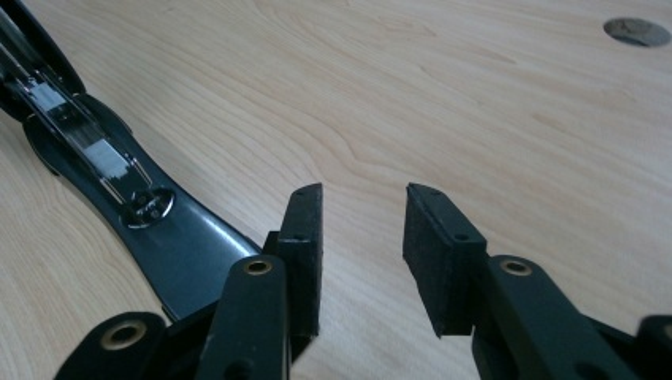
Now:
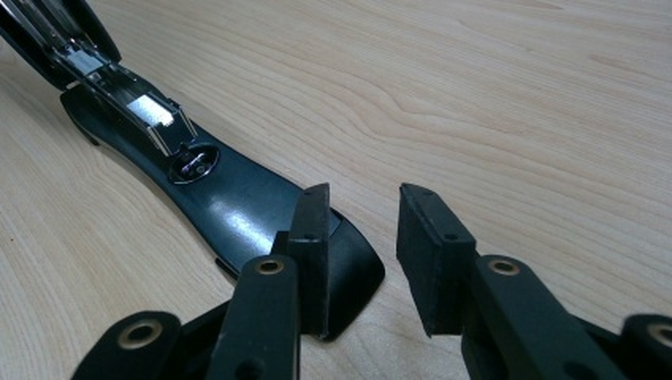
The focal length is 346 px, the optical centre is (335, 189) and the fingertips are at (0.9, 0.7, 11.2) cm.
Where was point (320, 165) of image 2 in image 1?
[273, 211]
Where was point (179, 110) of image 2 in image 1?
[133, 160]
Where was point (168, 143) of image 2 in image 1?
[122, 193]
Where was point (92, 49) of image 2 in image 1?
[56, 83]
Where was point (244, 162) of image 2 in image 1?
[198, 208]
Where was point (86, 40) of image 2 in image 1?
[49, 72]
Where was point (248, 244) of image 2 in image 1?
[194, 294]
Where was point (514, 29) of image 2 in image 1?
[470, 80]
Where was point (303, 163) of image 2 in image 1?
[257, 209]
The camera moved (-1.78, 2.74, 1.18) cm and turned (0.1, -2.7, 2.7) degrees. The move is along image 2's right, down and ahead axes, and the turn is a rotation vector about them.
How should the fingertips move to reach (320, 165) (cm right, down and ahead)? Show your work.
In image 1: (273, 211)
Lens distortion: small
With the camera's turn undone = (273, 211) rotated by (-0.1, 2.7, -2.7) degrees = (291, 214)
Disparity in y = 214 - 165 = 49 px
Pixels from centre = 214 - 189 = 25 px
Depth = (focal length * move down - pixels from centre * move ahead) / disparity = (346 * 2.74 - 25 * 1.18) / 49 = (948.04 - 29.5) / 49 = 918.54 / 49 = 18.7 cm
Right of the camera = (x - centre x) * depth / focal length = (320 - 335) * 18.7 / 346 = -0.8 cm
Down from the camera = (y - centre y) * depth / focal length = (165 - 189) * 18.7 / 346 = -1.3 cm
From the fingertips = (right, down, depth) - fingertips = (-0.8, -1.3, 18.7) - (0.9, 0.7, 11.2) = (-1.7, -2.0, 7.5) cm
Between the fingers? no
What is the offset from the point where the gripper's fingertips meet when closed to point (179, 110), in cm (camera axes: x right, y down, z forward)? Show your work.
In image 1: (133, 160)
Lens distortion: small
With the camera's turn undone = (133, 160) rotated by (-0.1, 2.7, -2.7) degrees = (153, 170)
Disparity in y = 170 - 110 = 60 px
Pixels from centre = 170 - 189 = -19 px
Depth = (focal length * move down - pixels from centre * move ahead) / disparity = (346 * 2.74 - (-19) * 1.18) / 60 = (948.04 - (-22.42)) / 60 = 970.46 / 60 = 16.2 cm
Right of the camera = (x - centre x) * depth / focal length = (179 - 335) * 16.2 / 346 = -7.3 cm
Down from the camera = (y - centre y) * depth / focal length = (110 - 189) * 16.2 / 346 = -3.7 cm
From the fingertips = (right, down, depth) - fingertips = (-7.3, -3.7, 16.2) - (0.9, 0.7, 11.2) = (-8.2, -4.4, 5.0) cm
Between the fingers? no
